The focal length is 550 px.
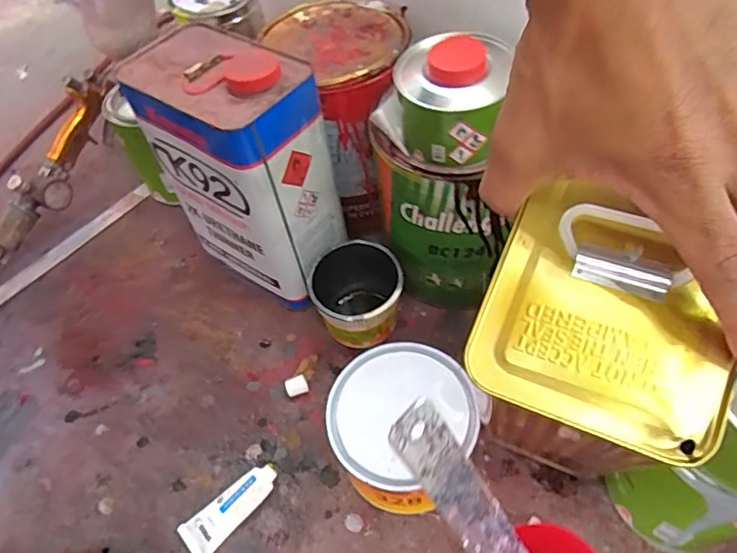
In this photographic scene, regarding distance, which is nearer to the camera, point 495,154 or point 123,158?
point 495,154

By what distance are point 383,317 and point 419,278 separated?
6.9 cm

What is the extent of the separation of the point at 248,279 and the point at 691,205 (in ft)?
1.694

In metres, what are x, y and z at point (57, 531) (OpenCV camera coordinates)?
(-0.284, 0.233, 0.499)

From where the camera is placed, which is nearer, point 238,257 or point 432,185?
point 432,185

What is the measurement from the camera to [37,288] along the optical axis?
0.692 metres

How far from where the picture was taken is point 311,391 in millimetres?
558

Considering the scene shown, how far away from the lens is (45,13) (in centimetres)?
119.6

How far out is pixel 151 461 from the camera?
20.94 inches

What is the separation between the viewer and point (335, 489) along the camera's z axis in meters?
0.495

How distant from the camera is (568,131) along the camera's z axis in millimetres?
220

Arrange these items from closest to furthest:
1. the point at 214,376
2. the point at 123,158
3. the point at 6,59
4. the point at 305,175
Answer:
the point at 305,175
the point at 214,376
the point at 123,158
the point at 6,59

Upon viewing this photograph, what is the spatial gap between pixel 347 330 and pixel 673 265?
339 mm

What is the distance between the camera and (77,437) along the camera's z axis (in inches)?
22.05

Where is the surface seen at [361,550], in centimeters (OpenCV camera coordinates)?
(-0.6, 23.4, 46.4)

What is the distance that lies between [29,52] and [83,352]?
77.0cm

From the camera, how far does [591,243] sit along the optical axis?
10.13 inches

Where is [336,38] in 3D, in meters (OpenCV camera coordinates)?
(-0.034, -0.251, 0.591)

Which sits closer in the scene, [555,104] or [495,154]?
[555,104]

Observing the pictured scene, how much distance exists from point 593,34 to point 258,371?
0.470m

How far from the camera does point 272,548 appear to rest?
472mm

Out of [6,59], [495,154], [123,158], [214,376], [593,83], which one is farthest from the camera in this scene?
[6,59]

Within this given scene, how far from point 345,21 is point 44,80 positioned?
0.718m
